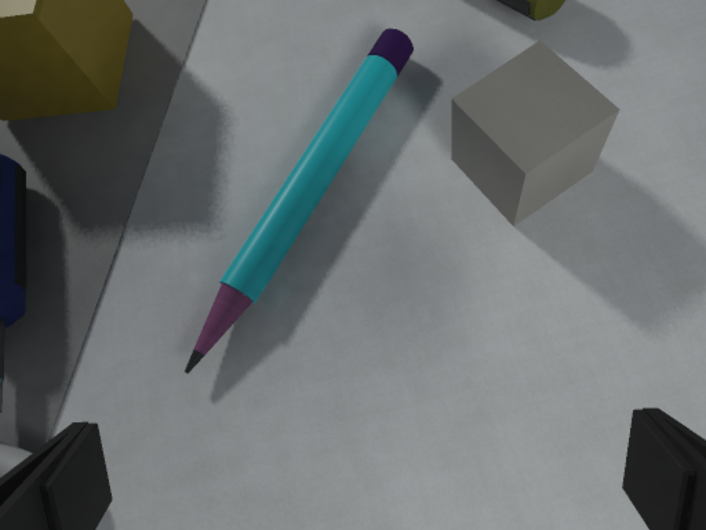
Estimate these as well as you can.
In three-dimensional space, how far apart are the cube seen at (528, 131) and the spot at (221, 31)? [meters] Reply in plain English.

The distance is about 0.141 meters.

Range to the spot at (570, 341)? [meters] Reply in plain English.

Roughly 0.168 meters.

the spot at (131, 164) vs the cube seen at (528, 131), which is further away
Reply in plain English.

Probably the spot at (131, 164).

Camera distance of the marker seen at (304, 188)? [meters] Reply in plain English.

The marker seen at (304, 188) sits about 0.187 meters away.

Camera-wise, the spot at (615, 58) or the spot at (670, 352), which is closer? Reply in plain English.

That would be the spot at (670, 352).

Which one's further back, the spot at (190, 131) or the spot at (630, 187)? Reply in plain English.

The spot at (190, 131), I'd say.

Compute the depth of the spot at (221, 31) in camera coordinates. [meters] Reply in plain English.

It's about 0.237 meters away.

